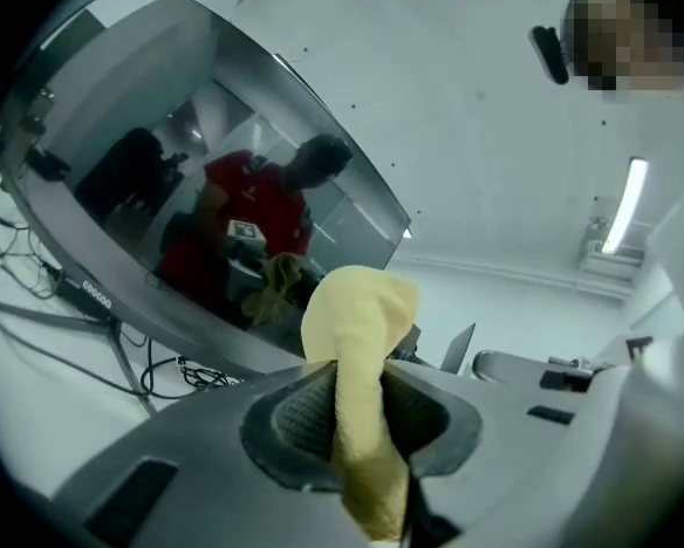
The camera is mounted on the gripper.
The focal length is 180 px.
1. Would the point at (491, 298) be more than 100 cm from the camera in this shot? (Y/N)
Y
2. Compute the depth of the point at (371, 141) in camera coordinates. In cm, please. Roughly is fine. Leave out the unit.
238
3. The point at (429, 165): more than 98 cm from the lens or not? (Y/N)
Y
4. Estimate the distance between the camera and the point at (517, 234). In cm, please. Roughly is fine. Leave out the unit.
210
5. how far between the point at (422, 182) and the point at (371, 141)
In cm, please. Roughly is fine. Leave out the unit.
107
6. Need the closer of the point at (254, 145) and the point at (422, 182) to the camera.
point at (254, 145)
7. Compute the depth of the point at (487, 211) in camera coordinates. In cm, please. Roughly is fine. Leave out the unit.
219
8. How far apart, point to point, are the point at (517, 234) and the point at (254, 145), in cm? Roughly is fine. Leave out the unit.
361
